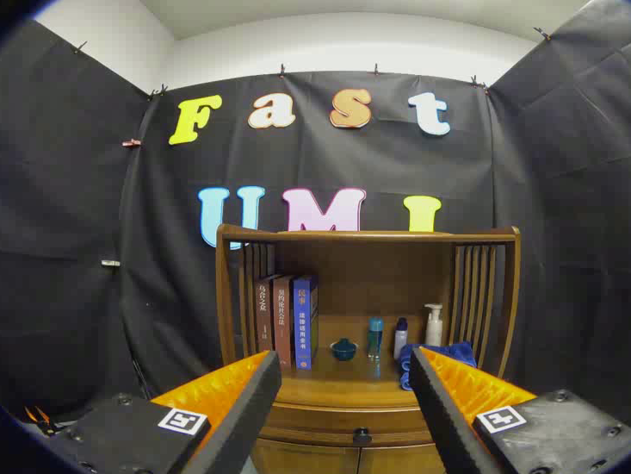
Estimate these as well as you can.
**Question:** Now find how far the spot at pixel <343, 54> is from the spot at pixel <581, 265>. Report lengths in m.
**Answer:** about 1.71 meters

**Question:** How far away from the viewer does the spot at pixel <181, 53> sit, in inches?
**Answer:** about 58 inches

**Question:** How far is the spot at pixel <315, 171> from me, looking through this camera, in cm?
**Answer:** about 120 centimeters

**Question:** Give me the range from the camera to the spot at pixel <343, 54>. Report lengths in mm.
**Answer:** about 1335 millimeters

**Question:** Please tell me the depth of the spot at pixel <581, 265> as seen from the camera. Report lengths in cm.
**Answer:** about 63 centimeters

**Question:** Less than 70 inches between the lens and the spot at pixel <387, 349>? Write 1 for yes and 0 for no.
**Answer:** 1

